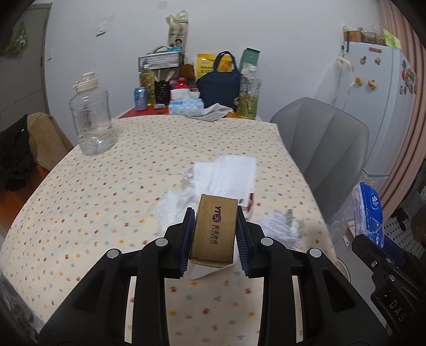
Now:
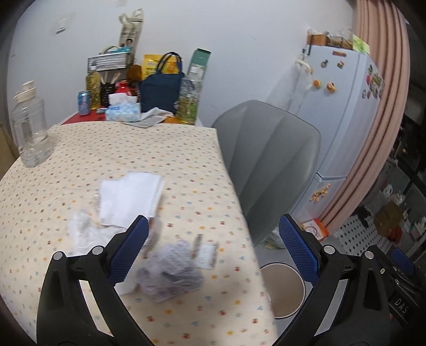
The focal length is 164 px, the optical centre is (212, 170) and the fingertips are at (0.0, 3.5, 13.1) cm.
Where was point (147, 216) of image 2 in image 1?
[249, 192]
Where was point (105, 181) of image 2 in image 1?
[197, 163]
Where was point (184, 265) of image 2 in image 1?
[284, 230]
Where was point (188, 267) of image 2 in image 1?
[288, 232]
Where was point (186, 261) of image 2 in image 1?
[285, 227]
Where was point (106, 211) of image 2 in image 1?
[202, 190]
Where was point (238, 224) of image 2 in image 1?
[313, 204]
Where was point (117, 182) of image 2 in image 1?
[210, 163]
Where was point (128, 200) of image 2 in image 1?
[227, 179]
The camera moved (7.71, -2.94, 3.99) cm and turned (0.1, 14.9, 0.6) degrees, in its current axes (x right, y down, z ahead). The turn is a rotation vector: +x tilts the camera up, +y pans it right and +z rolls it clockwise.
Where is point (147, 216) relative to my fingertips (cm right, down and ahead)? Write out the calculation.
Match in image 1: (249, 192)
Lens distortion: too large to triangulate
Depth by eye ≈ 19.6 cm
Right of the camera ≈ -8.5 cm
Down from the camera ≈ 6.0 cm
From the fingertips = (right, down, depth) − fingertips = (-8.5, 6.0, 19.6) − (0.0, 3.5, 13.1) = (-8.5, 2.5, 6.5) cm
Would closing now pinch that exact spot? no
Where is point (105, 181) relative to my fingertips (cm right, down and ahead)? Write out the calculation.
Match in image 1: (197, 163)
Lens distortion: too large to triangulate
Depth by eye ≈ 22.2 cm
Right of the camera ≈ -17.3 cm
Down from the camera ≈ 1.8 cm
From the fingertips = (right, down, depth) − fingertips = (-17.3, 1.8, 22.2) − (0.0, 3.5, 13.1) = (-17.3, -1.7, 9.1) cm
Would closing now pinch that exact spot? no
